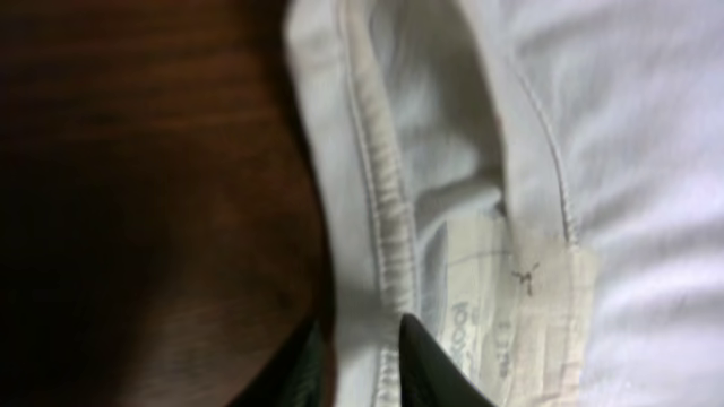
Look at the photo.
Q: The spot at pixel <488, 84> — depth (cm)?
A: 10.5 cm
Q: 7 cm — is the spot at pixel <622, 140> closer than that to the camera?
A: no
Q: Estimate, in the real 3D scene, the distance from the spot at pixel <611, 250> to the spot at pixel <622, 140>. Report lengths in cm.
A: 3.6 cm
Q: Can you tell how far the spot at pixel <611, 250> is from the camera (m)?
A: 0.121 m
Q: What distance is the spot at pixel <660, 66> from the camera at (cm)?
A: 11.6 cm
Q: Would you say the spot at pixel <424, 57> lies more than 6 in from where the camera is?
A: no
